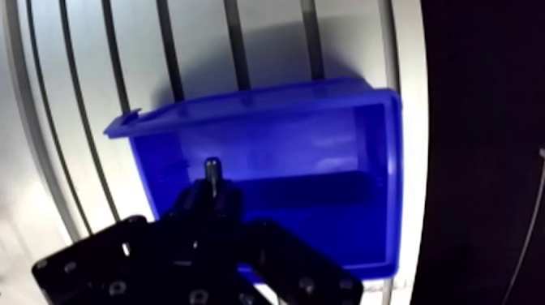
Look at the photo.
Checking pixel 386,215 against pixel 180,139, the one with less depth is pixel 386,215.
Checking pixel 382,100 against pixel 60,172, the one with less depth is pixel 382,100.
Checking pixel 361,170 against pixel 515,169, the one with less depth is pixel 361,170.
